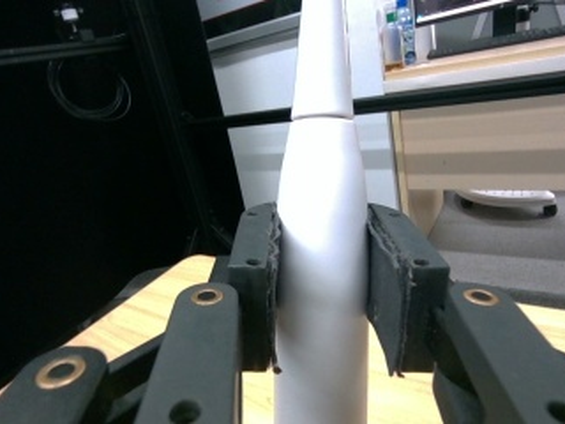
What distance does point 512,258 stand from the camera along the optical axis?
1.42 meters

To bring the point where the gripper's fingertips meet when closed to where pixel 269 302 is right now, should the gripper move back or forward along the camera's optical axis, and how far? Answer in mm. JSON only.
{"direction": "back", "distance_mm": 34}

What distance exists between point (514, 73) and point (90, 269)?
4.771ft

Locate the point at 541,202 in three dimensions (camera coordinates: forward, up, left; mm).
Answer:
(1607, 41, -1100)

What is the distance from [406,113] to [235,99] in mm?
691

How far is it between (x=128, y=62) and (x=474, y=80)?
1.14 m

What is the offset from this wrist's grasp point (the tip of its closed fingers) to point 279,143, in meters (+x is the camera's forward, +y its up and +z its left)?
(1.437, 0.280, 0.020)

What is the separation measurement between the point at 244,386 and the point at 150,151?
1.29 metres

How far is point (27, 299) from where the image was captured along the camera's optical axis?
117.9cm

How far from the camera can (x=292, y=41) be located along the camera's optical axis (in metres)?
1.36

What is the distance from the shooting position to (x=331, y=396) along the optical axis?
95 mm

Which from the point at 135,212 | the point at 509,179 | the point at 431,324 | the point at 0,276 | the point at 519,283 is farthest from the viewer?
the point at 135,212

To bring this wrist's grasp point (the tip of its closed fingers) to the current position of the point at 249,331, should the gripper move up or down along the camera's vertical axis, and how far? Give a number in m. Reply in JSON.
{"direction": "down", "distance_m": 0.018}

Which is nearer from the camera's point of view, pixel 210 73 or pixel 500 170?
pixel 500 170

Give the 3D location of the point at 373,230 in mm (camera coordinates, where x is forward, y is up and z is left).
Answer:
(97, -5, -23)

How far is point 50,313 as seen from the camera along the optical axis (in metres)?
1.24

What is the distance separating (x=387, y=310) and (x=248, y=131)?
1566 mm

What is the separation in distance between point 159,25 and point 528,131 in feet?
4.09

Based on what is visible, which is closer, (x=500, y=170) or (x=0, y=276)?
(x=0, y=276)

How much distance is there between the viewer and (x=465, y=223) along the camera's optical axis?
173.9 cm

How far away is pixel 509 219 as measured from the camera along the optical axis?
1.68m

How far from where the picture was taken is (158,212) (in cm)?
152.9

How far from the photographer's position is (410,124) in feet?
4.24

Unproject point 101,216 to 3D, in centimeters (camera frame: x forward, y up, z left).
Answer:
(135.1, -1.6, 63.4)

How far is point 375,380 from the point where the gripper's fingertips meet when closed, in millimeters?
256

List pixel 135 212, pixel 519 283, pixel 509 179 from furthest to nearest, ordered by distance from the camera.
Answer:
pixel 135 212 → pixel 519 283 → pixel 509 179

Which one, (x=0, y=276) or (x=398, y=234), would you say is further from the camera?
(x=0, y=276)
